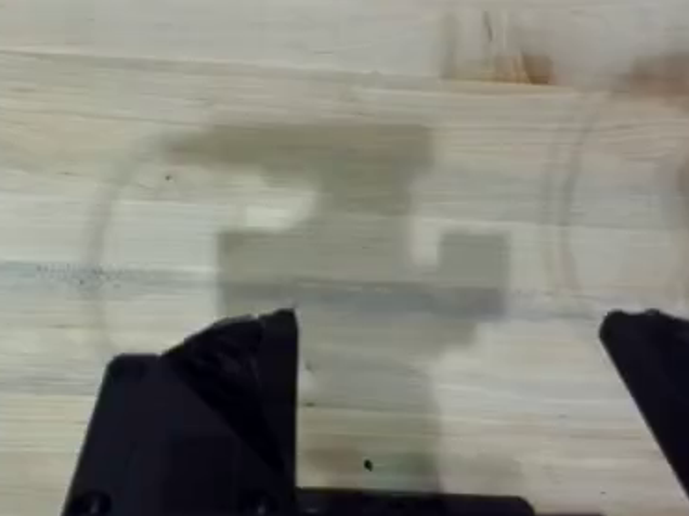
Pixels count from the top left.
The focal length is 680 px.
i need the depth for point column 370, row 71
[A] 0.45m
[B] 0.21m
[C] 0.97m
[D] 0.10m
A
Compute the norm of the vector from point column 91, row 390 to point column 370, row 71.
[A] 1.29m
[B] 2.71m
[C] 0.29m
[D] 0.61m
C
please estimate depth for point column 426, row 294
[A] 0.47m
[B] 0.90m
A
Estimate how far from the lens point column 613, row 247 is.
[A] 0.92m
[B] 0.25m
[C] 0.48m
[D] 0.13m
C
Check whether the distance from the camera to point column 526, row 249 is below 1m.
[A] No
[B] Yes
B
